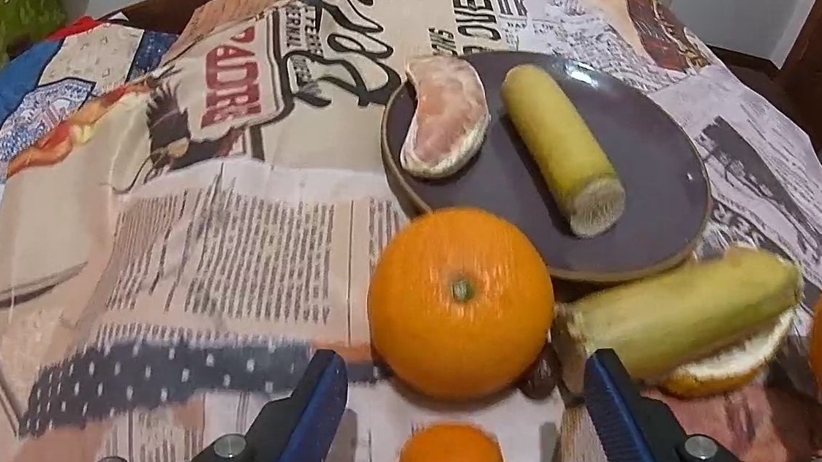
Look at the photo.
Please state whether the dark round plate at 655,158 is down or up from the orange at 460,290 in the image frame.
(1) down
(2) up

2

The orange at 460,290 is the target. Which way does the dark round plate at 655,158 have to move in the image to reach it, right or left?
(1) right
(2) left

2

Which way, closer to the camera or farther from it, must the orange at 460,290 be carried to arrive at the dark round plate at 655,158?
(1) farther
(2) closer

1

is the orange at 460,290 less than 100 mm across
(1) No
(2) Yes

2

